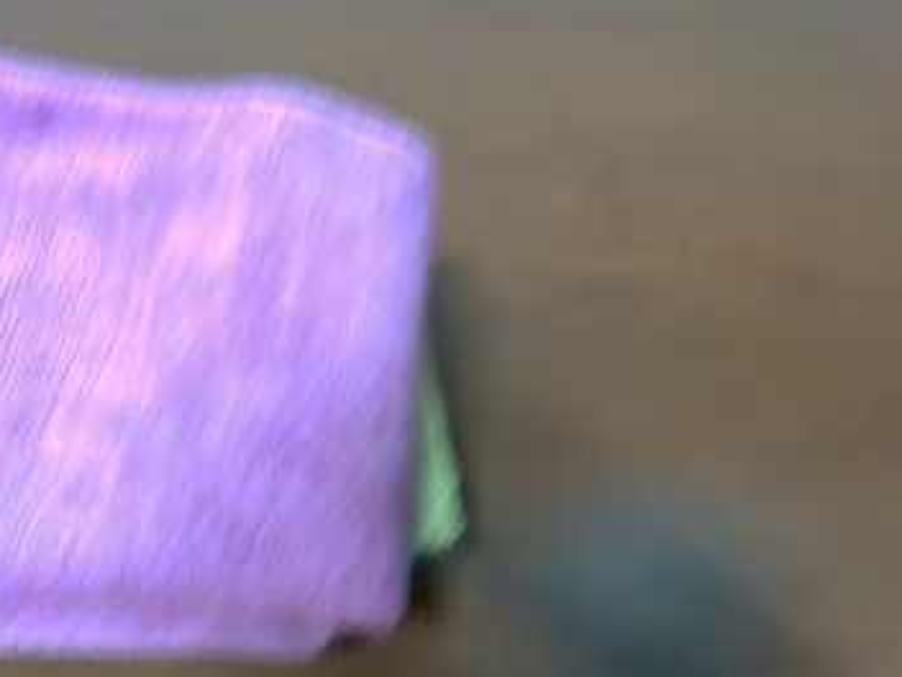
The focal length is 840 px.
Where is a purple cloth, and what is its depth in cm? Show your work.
Location: (80, 262)
Opposite edges: (53, 654), (93, 71)
Span in the image = √((93 − 53)² + (654 − 71)²) = 584 px
Physical span ≈ 14.1 cm
Distance from the camera = focal length × physical span / span in the image = 840 × 14.1 / 584 = 20.3 cm
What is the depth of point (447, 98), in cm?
39.3
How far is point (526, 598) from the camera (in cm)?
24.6
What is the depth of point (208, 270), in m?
0.195
